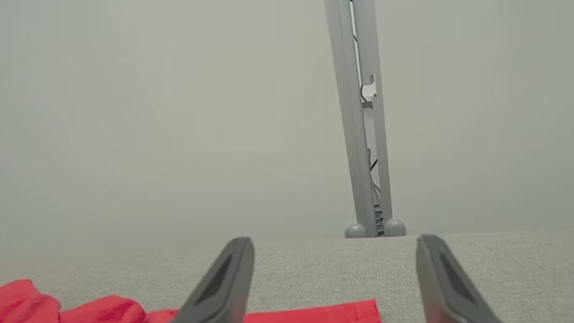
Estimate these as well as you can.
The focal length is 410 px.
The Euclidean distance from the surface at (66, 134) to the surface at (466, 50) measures 729 mm.
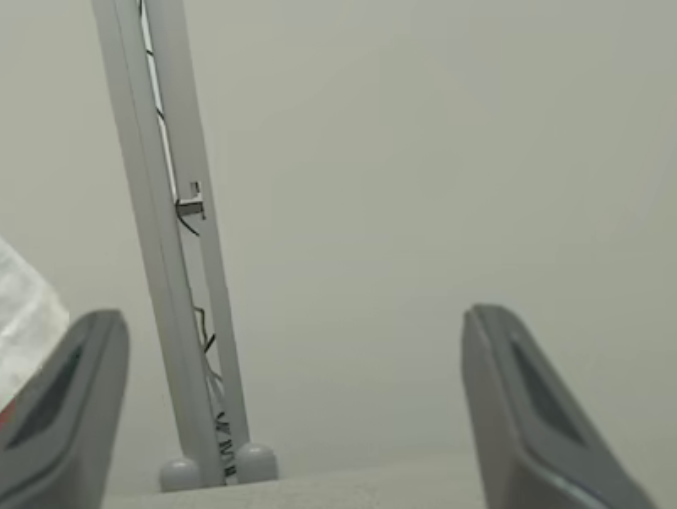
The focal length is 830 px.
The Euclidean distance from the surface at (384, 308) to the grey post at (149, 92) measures 284 mm.
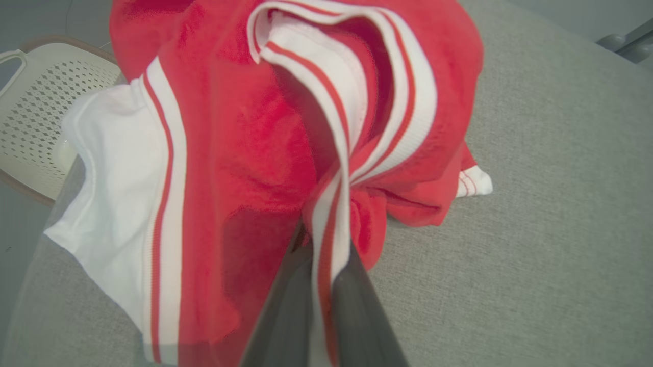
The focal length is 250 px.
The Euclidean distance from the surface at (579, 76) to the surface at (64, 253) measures 411 mm.
